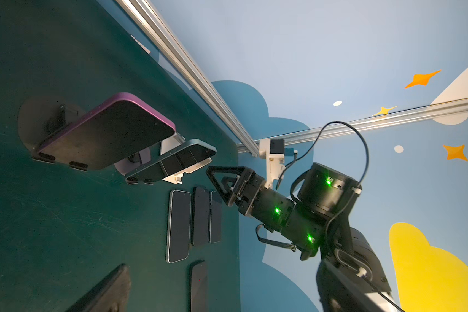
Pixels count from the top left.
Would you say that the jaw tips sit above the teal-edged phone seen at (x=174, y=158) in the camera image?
No.
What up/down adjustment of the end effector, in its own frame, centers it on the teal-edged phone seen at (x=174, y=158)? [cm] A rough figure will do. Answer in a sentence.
For the arm to point straight at the teal-edged phone seen at (x=174, y=158), its up/down shift in the end effector's frame is 3 centimeters down.
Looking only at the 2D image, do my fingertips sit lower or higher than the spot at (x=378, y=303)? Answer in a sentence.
The fingertips are higher in the 2D image.
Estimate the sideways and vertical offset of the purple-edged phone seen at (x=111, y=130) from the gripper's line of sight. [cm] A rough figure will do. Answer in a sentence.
In the wrist camera view, aligning the jaws with the purple-edged phone seen at (x=111, y=130) takes a move of 11 centimeters to the left and 3 centimeters up.
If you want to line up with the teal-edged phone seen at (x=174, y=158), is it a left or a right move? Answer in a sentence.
The teal-edged phone seen at (x=174, y=158) lies to the gripper's left.
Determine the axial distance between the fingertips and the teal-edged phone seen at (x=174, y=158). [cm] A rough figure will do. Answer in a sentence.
In the pointing direction, the distance still to close between the jaws and the teal-edged phone seen at (x=174, y=158) is 19 centimeters.
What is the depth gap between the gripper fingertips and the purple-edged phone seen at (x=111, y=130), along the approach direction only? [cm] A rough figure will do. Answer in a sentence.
The remaining forward travel before the fingers are even with the purple-edged phone seen at (x=111, y=130) is 12 centimeters.
